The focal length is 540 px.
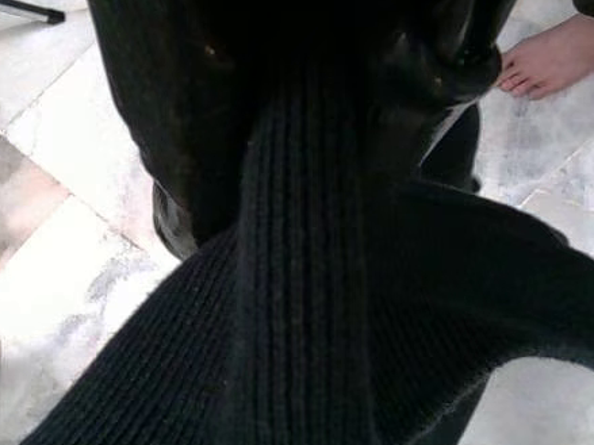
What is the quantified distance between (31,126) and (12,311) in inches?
13.93

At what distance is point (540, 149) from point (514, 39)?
178 mm

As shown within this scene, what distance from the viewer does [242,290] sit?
0.060 meters

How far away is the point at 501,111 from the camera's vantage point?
840mm

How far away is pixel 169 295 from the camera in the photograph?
7.3cm

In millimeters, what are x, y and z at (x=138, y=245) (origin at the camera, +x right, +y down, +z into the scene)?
(-272, 39, 920)

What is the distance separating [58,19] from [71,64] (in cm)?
9.9

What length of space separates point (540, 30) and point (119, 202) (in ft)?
2.361

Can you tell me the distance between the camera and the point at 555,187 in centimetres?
80.2

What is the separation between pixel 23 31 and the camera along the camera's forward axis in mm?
1069

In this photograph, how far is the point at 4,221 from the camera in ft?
3.237

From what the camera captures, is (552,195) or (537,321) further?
(552,195)

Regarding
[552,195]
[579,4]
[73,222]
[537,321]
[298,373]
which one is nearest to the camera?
[298,373]

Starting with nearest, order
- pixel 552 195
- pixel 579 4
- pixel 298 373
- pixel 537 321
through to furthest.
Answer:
pixel 298 373 < pixel 537 321 < pixel 579 4 < pixel 552 195

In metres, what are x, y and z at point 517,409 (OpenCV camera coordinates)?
(0.292, 0.249, 0.737)

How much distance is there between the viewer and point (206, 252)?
7.3cm

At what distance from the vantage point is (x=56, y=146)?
99.6cm

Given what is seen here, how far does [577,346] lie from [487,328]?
0.023 metres

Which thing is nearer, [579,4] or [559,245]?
[559,245]

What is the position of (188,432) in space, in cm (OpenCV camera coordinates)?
(-1.3, 2.5, 6.3)

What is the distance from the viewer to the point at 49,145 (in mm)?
1000

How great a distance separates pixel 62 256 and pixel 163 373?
3.171 feet
